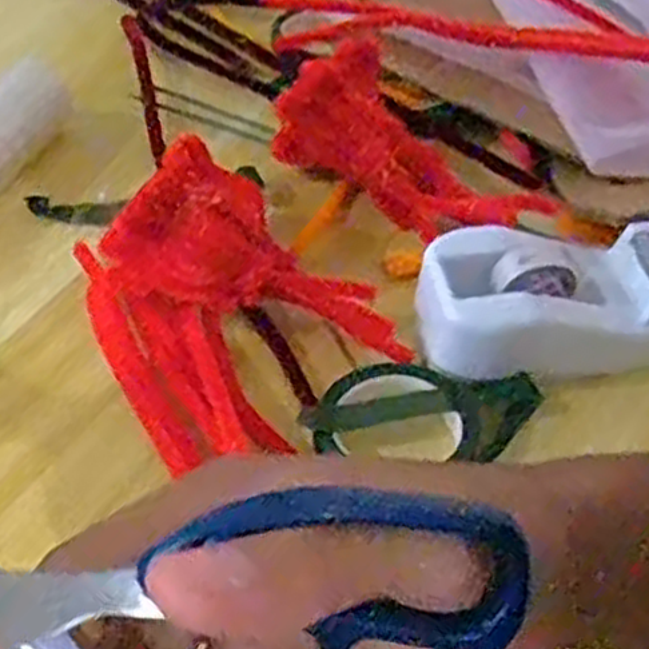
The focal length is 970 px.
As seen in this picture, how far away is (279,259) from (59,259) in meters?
0.103

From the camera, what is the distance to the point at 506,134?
471 mm

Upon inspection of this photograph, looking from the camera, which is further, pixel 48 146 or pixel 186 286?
pixel 48 146

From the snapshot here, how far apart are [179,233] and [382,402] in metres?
0.104

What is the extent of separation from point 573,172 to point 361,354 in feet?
0.464

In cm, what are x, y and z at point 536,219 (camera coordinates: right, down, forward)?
(8.9, -4.4, 41.7)

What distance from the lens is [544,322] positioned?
0.372 meters

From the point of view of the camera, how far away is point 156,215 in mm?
383

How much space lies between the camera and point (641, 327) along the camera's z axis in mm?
387

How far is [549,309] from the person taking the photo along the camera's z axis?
373 millimetres

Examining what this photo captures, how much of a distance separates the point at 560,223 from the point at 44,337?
0.220 m

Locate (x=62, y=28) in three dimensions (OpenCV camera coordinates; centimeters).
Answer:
(-14.6, -16.3, 54.4)

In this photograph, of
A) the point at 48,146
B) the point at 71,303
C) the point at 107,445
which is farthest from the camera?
the point at 48,146

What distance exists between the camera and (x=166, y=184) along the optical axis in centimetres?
38.0

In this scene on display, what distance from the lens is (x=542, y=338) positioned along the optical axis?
37.5 cm

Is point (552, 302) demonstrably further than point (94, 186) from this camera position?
No

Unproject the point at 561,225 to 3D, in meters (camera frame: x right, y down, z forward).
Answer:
(0.098, -0.041, 0.415)

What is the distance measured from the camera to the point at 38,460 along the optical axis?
1.193ft

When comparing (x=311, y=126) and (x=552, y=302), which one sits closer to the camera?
(x=552, y=302)

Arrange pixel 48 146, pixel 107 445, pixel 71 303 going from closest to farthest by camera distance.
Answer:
pixel 107 445 < pixel 71 303 < pixel 48 146

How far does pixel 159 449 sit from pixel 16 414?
0.205ft

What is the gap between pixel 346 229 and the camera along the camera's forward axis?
1.475ft

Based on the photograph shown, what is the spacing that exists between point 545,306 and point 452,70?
0.170 m
